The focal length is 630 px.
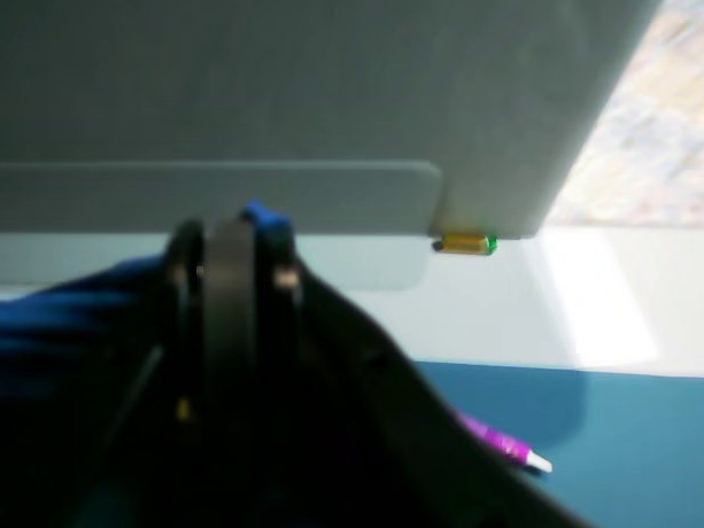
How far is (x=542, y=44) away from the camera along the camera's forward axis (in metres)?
0.444

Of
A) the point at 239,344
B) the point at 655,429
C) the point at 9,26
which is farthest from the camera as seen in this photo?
the point at 655,429

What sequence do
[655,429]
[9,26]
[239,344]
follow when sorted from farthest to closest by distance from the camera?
[655,429]
[9,26]
[239,344]

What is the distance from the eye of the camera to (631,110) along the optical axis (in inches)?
29.54

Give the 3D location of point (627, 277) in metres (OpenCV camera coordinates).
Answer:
(0.243, 0.013, 0.617)

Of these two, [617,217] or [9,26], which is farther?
[617,217]

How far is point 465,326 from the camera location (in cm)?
56.8

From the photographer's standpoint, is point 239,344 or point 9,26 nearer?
point 239,344

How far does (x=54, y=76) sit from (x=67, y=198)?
0.443 feet

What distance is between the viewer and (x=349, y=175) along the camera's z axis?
0.530m

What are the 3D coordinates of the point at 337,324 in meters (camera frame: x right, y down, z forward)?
(-0.002, 0.009, 0.089)

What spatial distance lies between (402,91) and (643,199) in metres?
0.329

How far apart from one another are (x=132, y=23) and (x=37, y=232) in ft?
0.864

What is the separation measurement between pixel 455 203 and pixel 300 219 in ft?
0.444

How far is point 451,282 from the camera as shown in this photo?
1.941 ft

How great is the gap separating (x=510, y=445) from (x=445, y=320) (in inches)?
4.67

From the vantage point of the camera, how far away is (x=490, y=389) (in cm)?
53.6

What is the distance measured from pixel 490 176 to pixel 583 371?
0.178m

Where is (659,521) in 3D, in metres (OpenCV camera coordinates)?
(0.219, 0.187, 0.490)

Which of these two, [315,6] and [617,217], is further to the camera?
[617,217]

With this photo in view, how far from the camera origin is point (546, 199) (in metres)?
0.573

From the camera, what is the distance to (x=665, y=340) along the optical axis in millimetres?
581

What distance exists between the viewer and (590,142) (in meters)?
0.716
